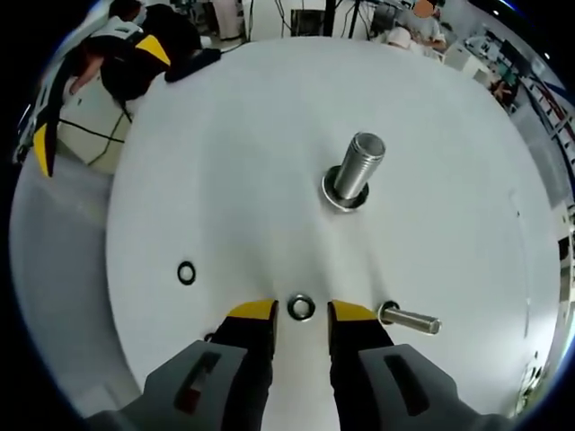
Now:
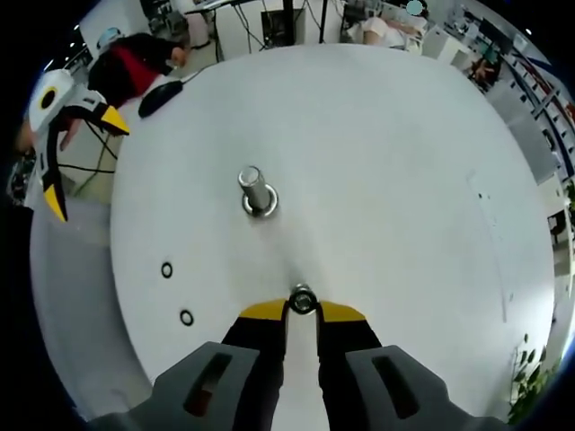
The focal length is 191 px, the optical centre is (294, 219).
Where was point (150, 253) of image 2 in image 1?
[155, 243]
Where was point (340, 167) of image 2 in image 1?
[415, 164]
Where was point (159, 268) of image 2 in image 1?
[174, 269]
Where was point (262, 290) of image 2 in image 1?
hidden
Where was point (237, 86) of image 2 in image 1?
[288, 62]
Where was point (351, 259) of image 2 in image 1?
[431, 269]
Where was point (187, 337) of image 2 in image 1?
hidden
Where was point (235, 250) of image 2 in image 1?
[296, 251]
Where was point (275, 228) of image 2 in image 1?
[352, 226]
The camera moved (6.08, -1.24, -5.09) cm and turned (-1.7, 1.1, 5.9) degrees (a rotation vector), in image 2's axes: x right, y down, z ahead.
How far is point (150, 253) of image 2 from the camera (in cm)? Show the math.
Match in image 1: (155, 243)
Lens distortion: too large to triangulate
Depth by eye ≈ 18.5 cm
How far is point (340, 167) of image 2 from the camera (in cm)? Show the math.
Match in image 1: (415, 164)
Lens distortion: too large to triangulate
Depth by eye ≈ 21.3 cm
